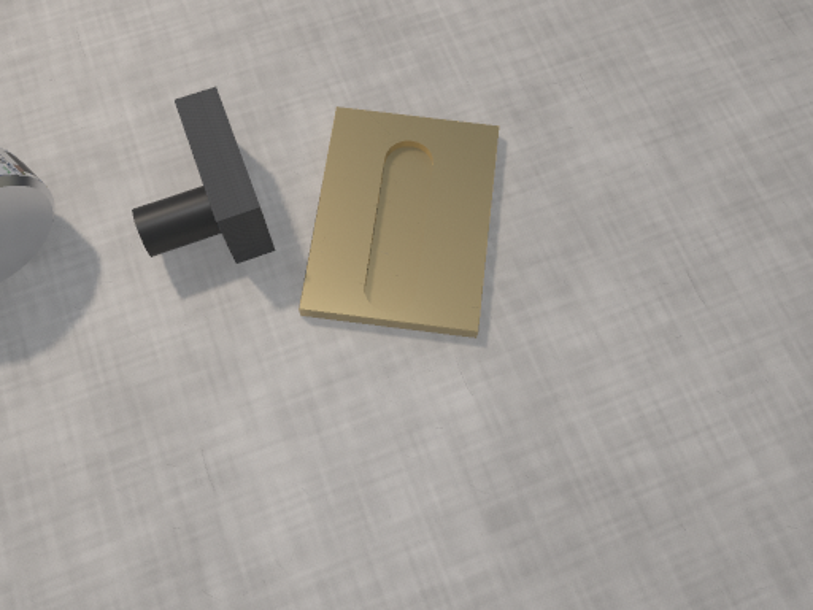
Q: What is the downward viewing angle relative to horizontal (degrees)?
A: 70 degrees
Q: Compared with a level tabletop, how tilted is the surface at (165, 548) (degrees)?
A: 0 degrees
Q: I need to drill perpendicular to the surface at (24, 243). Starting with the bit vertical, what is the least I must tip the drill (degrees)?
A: 90 degrees
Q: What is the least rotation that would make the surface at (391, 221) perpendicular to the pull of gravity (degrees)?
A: 0 degrees
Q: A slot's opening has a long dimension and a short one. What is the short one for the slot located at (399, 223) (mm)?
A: 31 mm
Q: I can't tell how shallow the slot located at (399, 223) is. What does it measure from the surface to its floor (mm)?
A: 7 mm
